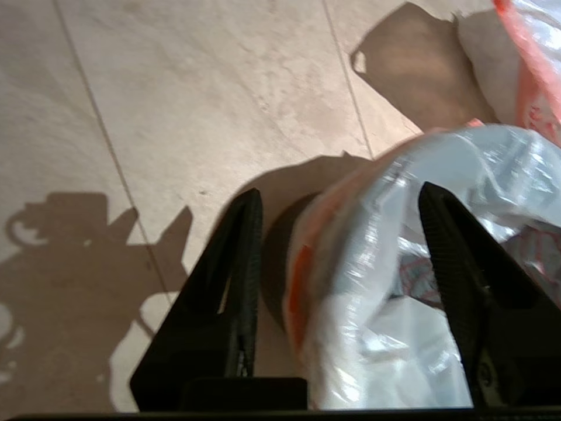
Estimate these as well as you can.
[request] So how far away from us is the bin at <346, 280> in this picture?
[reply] approximately 19.3 centimetres
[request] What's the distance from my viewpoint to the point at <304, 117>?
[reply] approximately 47.9 centimetres
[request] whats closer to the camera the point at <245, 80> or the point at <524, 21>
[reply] the point at <524, 21>
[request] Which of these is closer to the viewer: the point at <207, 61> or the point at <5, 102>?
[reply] the point at <5, 102>
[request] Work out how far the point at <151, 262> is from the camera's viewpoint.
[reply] approximately 42.6 centimetres
